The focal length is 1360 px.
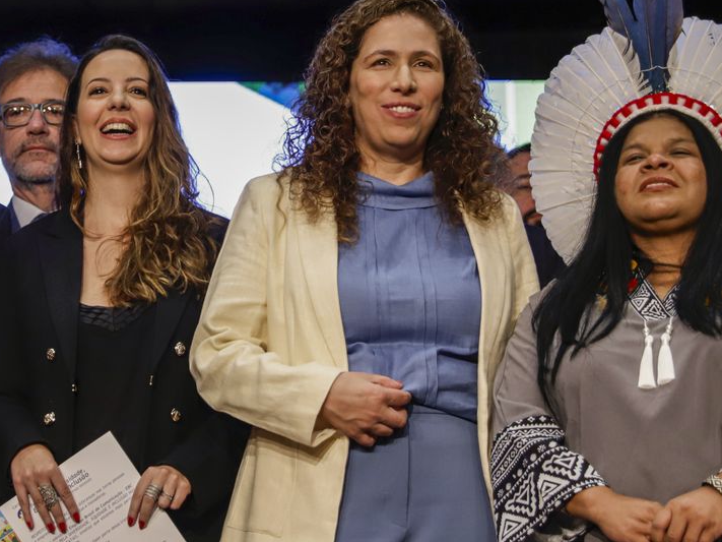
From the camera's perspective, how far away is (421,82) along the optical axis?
10.3 feet

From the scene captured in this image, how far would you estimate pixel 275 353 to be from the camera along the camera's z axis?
2.89 meters

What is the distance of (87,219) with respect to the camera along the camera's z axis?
3450 millimetres

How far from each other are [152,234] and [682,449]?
55.1 inches

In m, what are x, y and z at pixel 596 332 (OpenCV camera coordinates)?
(0.48, 0.12, 2.79)

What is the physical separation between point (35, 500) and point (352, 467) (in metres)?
0.73

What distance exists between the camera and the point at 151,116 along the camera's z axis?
3504mm

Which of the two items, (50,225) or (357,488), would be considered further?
(50,225)

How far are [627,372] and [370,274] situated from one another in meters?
0.59

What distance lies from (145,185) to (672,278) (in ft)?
4.51

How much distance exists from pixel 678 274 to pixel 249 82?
3.89 m

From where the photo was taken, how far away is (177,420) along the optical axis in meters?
3.13

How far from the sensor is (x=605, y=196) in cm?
293

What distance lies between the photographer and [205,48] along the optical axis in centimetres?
654

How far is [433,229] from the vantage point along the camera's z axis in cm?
307

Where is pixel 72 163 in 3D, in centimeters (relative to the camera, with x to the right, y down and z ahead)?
(-76, -28, 354)

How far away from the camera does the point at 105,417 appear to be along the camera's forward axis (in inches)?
123

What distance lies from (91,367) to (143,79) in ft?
2.67

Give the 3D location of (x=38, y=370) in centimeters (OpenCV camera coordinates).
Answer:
(-75, 23, 315)

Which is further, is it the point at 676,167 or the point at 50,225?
the point at 50,225
